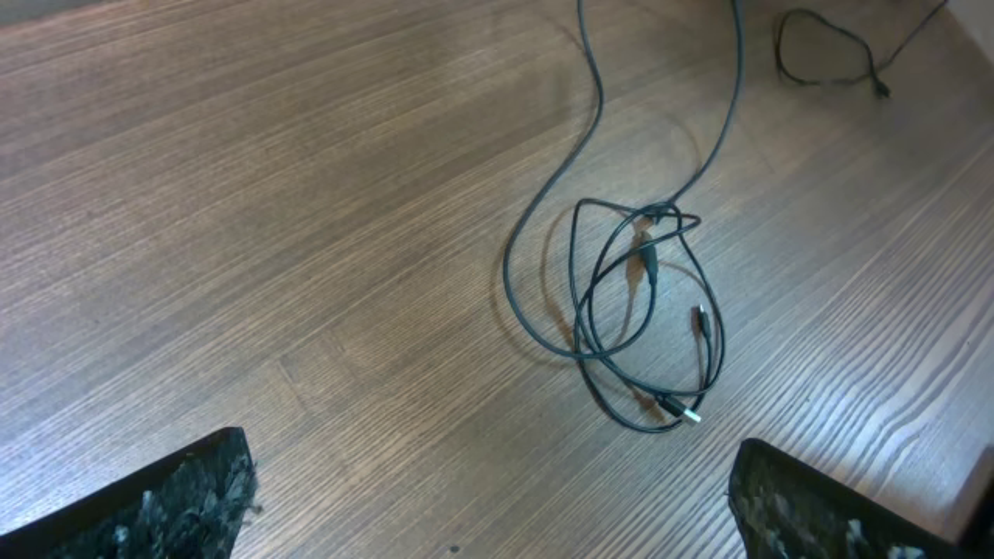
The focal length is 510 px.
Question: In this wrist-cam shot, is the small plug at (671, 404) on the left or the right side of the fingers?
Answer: right

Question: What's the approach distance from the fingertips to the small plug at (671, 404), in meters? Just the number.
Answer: 0.238

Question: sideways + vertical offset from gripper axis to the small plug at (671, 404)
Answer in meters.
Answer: right by 0.135 and down by 0.186

